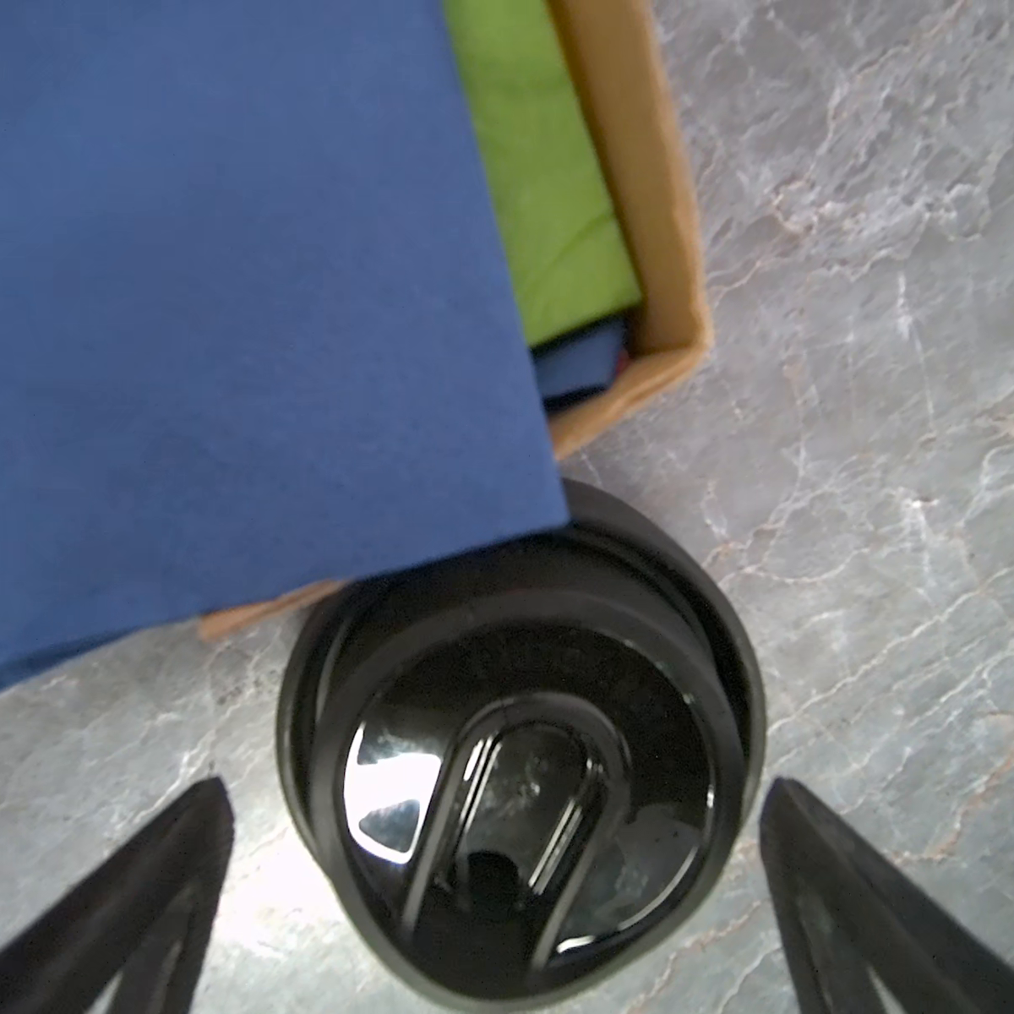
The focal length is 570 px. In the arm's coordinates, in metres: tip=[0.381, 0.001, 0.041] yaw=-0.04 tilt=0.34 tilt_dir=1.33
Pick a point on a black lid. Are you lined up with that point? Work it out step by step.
Black lid: at (518, 668)
Where the gripper would land: (487, 807)
Gap right in the picture ~ 0.005 m
Gap up in the picture ~ 0.024 m
Picture right, in the arm's axes = (cos(yaw), sin(yaw)) = (cos(-0.04), sin(-0.04)) = (0.999, -0.040)
Picture up, in the arm's axes = (-sin(yaw), cos(yaw)) = (0.040, 0.999)
Move = gap right * picture right + gap up * picture up = 0.005 * (0.999, -0.040) + 0.024 * (0.040, 0.999) = (0.006, 0.024) m
Goal = tip + move = (0.381, 0.001) + (0.006, 0.024) = (0.387, 0.025) m
Length of the move = sqrt(0.006**2 + 0.024**2) = 0.025 m
Lined up (within 0.02 m)? 0.025 >= 0.02, so no
